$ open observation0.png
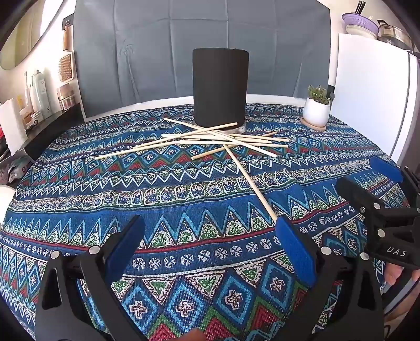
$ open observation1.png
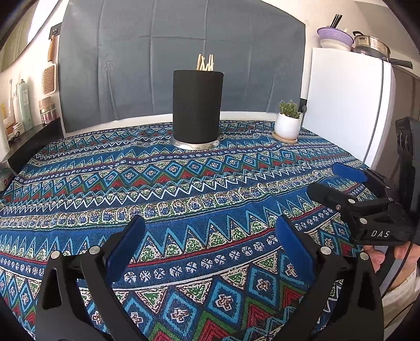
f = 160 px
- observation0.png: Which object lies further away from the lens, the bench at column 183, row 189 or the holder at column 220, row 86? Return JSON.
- {"estimate": "holder"}
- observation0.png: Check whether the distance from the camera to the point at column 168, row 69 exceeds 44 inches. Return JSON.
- {"estimate": false}
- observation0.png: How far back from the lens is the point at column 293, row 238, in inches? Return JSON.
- {"estimate_in": 3}
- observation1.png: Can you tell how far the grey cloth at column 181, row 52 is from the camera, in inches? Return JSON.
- {"estimate_in": 18}
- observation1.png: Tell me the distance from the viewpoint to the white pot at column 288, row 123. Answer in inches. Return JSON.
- {"estimate_in": 16}
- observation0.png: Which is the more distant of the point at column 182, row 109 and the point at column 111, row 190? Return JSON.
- {"estimate": "point at column 182, row 109"}
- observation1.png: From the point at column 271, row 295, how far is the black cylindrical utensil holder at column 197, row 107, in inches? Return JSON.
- {"estimate_in": 12}
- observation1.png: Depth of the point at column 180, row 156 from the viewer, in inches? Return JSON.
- {"estimate_in": 12}
